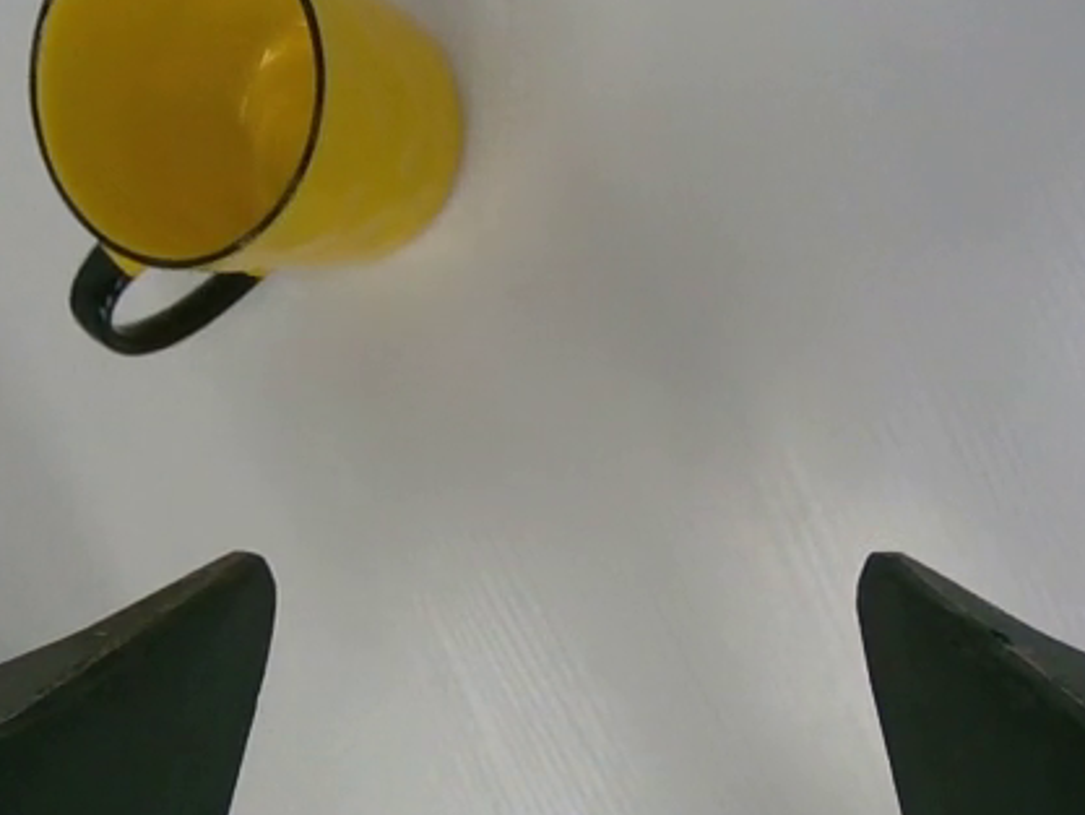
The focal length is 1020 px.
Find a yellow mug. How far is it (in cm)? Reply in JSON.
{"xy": [243, 115], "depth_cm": 31.7}
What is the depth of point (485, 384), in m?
0.321
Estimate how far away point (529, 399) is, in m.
0.318
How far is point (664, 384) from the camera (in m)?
0.303
